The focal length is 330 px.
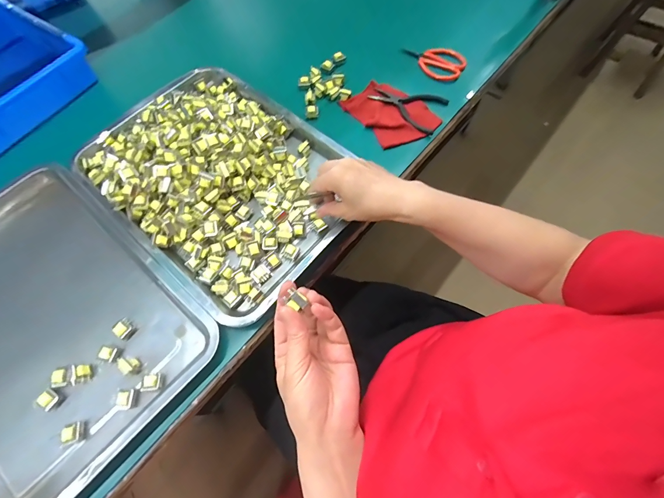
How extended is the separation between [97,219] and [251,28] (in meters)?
1.083

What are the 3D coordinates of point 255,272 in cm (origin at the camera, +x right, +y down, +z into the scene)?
(-9.5, 2.9, 40.9)

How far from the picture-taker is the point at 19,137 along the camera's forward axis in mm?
505

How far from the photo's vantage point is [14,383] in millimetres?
370

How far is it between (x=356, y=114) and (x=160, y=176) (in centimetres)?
30.7

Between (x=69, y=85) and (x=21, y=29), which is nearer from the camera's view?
(x=69, y=85)

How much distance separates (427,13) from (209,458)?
137.8cm

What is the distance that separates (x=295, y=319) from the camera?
0.283 meters

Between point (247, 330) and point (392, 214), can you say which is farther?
point (247, 330)

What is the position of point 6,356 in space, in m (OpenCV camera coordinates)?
(-0.377, 0.124, 0.382)

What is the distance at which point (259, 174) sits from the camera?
45.8 cm

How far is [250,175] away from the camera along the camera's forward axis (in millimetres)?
455

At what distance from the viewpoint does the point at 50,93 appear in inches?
19.91

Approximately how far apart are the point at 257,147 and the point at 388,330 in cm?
31.9

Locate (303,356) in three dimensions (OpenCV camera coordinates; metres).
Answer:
(-0.024, 0.091, 0.279)

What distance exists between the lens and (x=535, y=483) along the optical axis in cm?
16.3

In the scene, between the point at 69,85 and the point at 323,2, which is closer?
the point at 69,85

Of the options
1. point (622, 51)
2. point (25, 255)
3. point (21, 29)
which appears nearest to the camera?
point (25, 255)

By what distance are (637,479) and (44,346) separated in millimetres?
538

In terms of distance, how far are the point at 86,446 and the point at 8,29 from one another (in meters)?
0.725

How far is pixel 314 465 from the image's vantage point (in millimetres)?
270

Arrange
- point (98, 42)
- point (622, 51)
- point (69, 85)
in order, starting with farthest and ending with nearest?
point (622, 51)
point (98, 42)
point (69, 85)

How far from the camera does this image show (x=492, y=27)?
2.494ft
